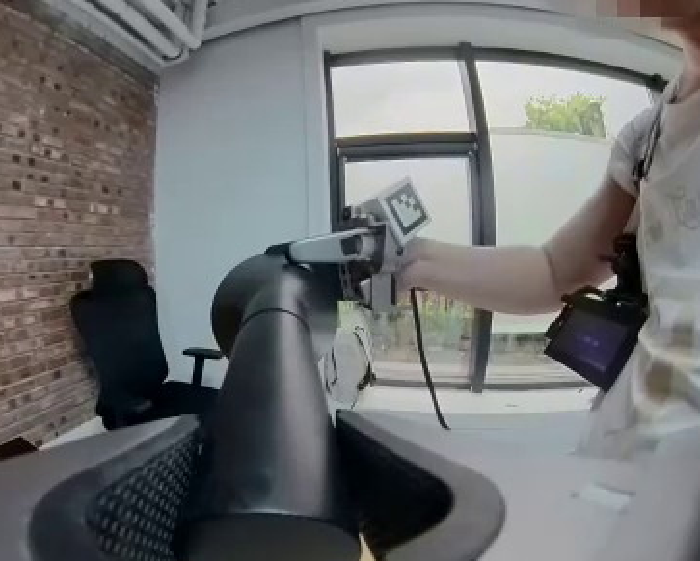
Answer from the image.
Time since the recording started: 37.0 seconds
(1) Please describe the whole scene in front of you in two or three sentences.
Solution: I see a bright room with a brick wall and a high-backed chair on the left, and tall dark-framed windows behind. On the right, a person with a screen device hanging at their side stretches out an arm holding a gripping device with a square black-and-white marker on it. A smooth, rounded black object fills the middle of the foreground.
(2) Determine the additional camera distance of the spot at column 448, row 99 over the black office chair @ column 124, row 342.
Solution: 0.67 m
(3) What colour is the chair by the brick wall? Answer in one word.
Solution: Black
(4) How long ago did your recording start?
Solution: The recording started 37.0 seconds ago.
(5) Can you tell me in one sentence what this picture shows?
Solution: A person in a light patterned top is reaching out with a gripping device towards a smooth black object close to the camera, in a room with large windows.
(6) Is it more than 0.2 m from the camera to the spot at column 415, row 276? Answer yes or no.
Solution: yes
